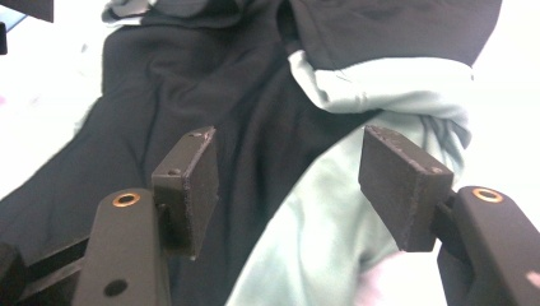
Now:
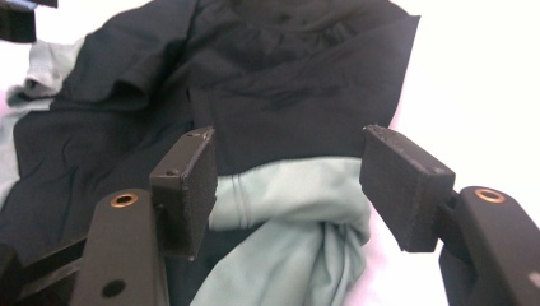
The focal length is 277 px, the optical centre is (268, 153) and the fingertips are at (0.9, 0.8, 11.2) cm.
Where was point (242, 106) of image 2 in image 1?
[340, 14]
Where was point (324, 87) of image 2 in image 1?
[415, 5]
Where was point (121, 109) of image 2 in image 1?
[210, 26]
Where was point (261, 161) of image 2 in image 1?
[365, 57]
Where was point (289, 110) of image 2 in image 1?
[386, 19]
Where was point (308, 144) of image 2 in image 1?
[411, 47]
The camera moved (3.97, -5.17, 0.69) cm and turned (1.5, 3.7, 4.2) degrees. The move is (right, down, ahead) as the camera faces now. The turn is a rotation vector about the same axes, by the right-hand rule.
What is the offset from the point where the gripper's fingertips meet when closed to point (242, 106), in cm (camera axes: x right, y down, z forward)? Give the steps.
Match in image 1: (340, 14)
Lens distortion: small
Corrected for the turn = (340, 14) rotated by (-1.5, -3.7, -4.2) degrees = (311, 21)
Disparity in y = 21 − 106 = -85 px
Pixels from centre = 21 − 153 = -132 px
Depth = (focal length × move down − pixels from centre × move ahead) ÷ disparity = (277 × (-5.17) − (-132) × 0.69) ÷ (-85) = (-1432.09 − (-91.08)) ÷ (-85) = -1341.01 ÷ (-85) = 15.8 cm
Right of the camera = (x − centre x) × depth ÷ focal length = (242 − 268) × 15.8 ÷ 277 = -1.5 cm
Down from the camera = (y − centre y) × depth ÷ focal length = (106 − 153) × 15.8 ÷ 277 = -2.7 cm
From the fingertips = (right, down, depth) − fingertips = (-1.5, -2.7, 15.8) − (0.9, 0.8, 11.2) = (-2.4, -3.5, 4.6) cm
Between the fingers? no
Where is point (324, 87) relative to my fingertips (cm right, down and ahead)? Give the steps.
Match in image 1: (415, 5)
Lens distortion: small
Corrected for the turn = (415, 5) rotated by (-1.5, -3.7, -4.2) degrees = (381, 9)
Disparity in y = 9 − 87 = -78 px
Pixels from centre = 9 − 153 = -144 px
Depth = (focal length × move down − pixels from centre × move ahead) ÷ disparity = (277 × (-5.17) − (-144) × 0.69) ÷ (-78) = (-1432.09 − (-99.36)) ÷ (-78) = -1332.73 ÷ (-78) = 17.1 cm
Right of the camera = (x − centre x) × depth ÷ focal length = (324 − 268) × 17.1 ÷ 277 = 3.5 cm
Down from the camera = (y − centre y) × depth ÷ focal length = (87 − 153) × 17.1 ÷ 277 = -4.1 cm
From the fingertips = (right, down, depth) − fingertips = (3.5, -4.1, 17.1) − (0.9, 0.8, 11.2) = (2.6, -4.9, 5.9) cm
Between the fingers? no
